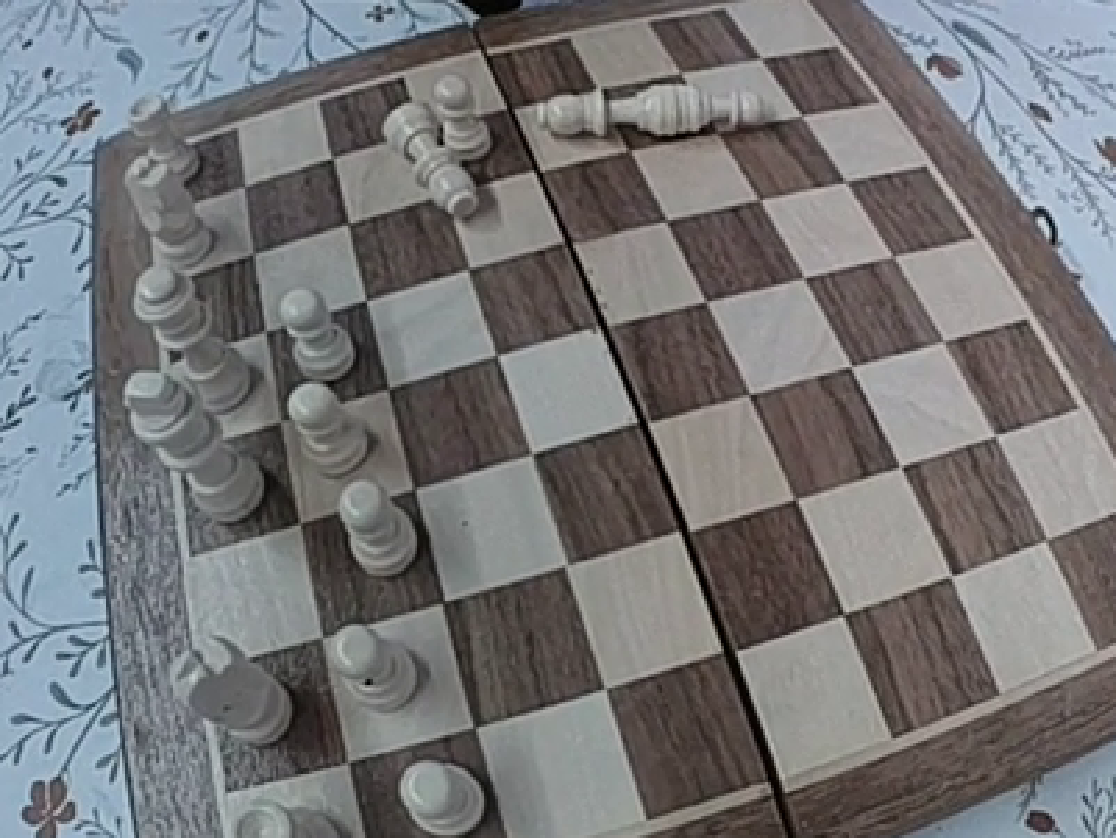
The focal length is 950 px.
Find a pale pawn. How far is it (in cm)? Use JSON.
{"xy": [438, 792], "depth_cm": 17.9}
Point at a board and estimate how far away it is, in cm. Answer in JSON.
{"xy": [816, 527], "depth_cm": 21.6}
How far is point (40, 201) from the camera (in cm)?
33.4
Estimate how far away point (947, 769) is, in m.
0.19
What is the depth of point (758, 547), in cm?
21.6
